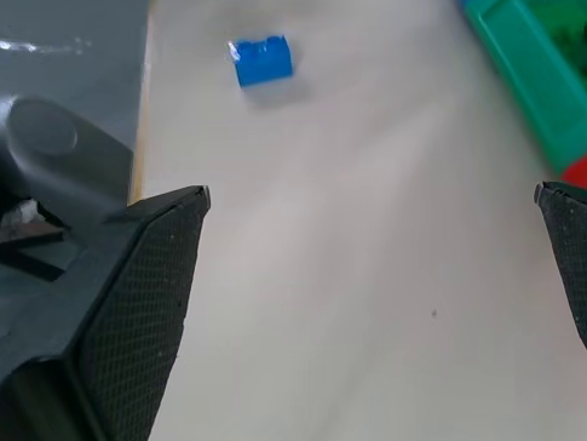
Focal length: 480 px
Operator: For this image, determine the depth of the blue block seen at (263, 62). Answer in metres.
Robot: The camera is 0.264 m from the blue block seen at (263, 62).
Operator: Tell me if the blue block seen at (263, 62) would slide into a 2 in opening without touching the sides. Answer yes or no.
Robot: Yes
